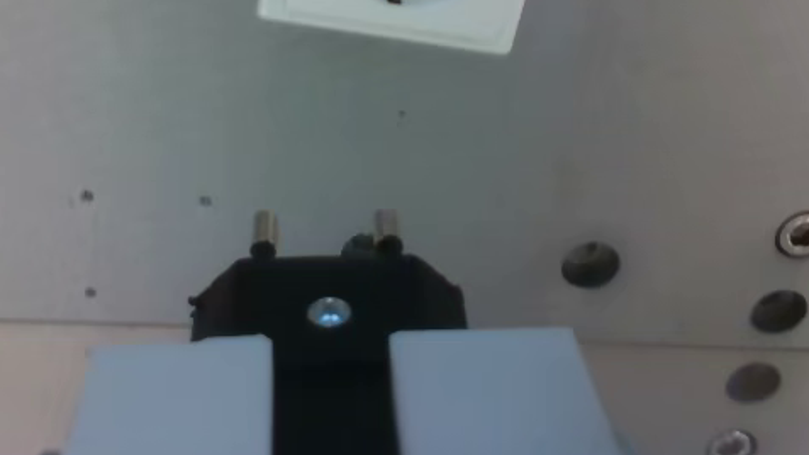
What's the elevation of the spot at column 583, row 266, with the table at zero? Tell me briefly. Its height is 0mm.
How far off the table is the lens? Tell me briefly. The camera is at 266mm.
